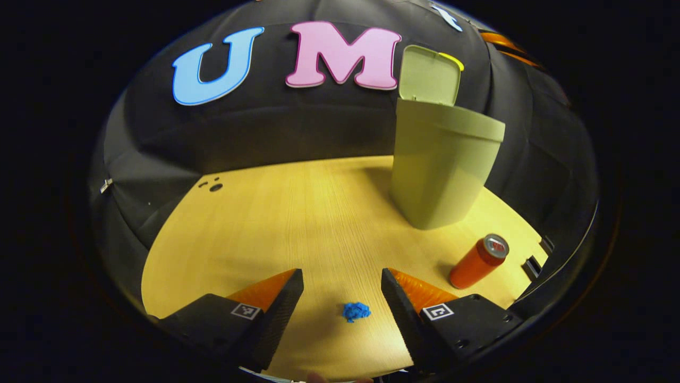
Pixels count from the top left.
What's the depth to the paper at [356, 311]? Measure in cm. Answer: 18.1
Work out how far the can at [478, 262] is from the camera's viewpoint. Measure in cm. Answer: 16.3
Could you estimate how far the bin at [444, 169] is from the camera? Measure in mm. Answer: 262
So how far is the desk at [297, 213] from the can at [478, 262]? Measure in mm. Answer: 374
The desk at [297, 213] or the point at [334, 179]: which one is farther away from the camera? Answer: point at [334, 179]
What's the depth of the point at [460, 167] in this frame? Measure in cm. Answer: 24.6
